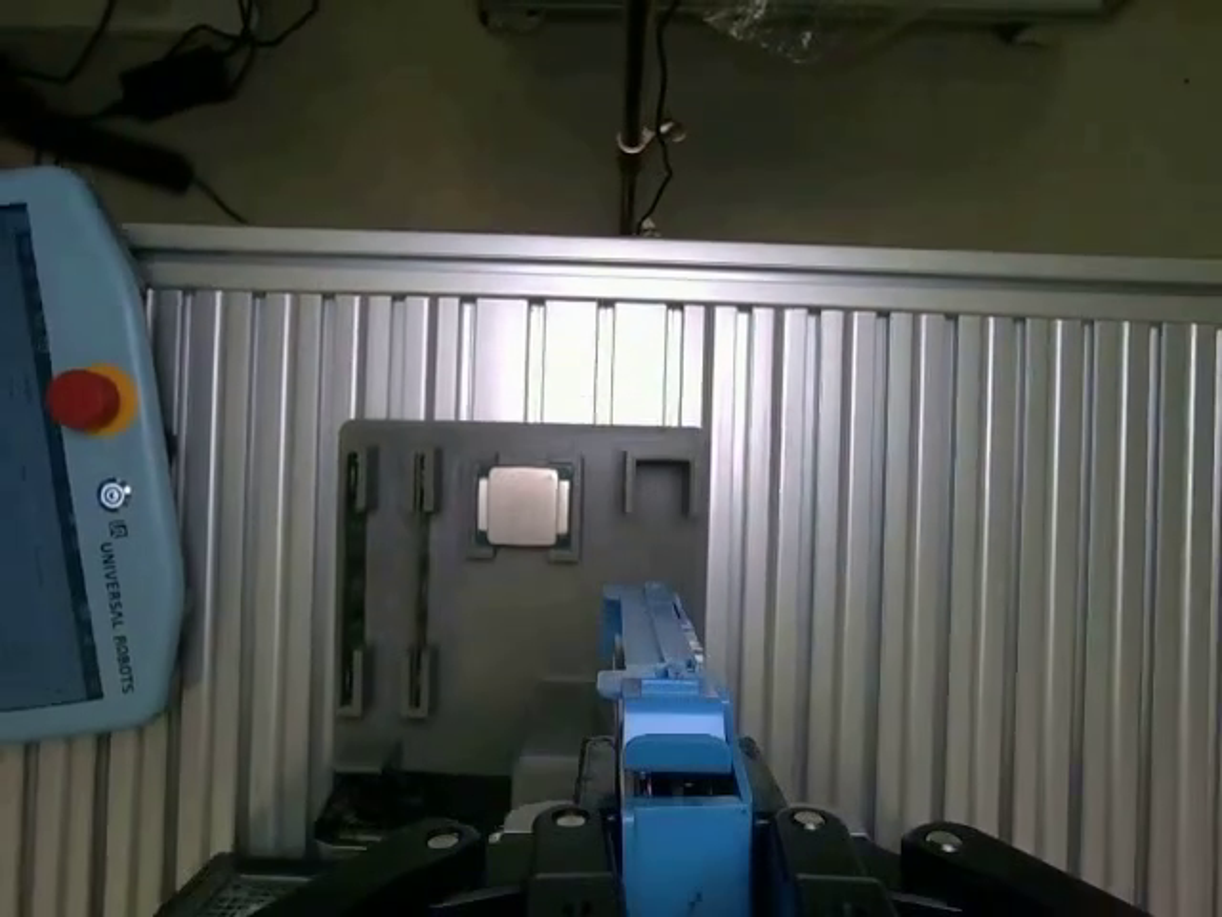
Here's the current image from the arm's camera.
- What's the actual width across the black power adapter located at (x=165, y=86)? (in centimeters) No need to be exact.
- 10 cm
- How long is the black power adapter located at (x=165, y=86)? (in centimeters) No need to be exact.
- 19 cm
